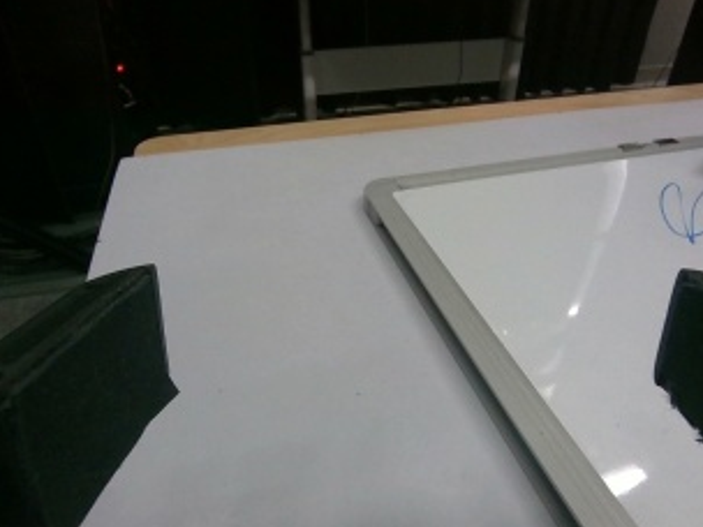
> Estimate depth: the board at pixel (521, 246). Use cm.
27.3 centimetres
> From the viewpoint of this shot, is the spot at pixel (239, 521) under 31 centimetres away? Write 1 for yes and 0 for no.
1
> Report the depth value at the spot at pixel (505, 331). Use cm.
22.0 centimetres
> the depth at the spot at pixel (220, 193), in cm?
35.0 centimetres
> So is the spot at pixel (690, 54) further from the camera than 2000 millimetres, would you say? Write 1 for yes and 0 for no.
0
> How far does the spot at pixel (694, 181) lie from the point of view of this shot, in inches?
13.0 inches
